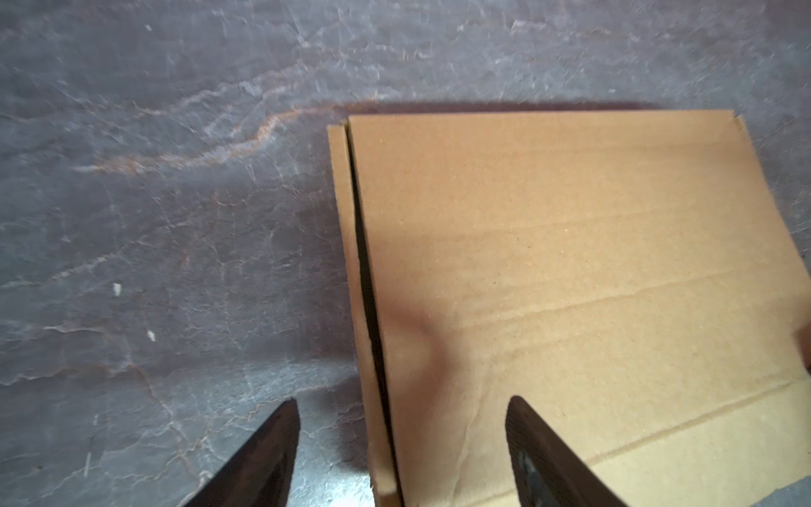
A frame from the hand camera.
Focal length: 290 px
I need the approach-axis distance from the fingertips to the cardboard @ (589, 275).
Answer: About 0.063 m.
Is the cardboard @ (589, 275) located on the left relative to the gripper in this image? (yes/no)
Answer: No.
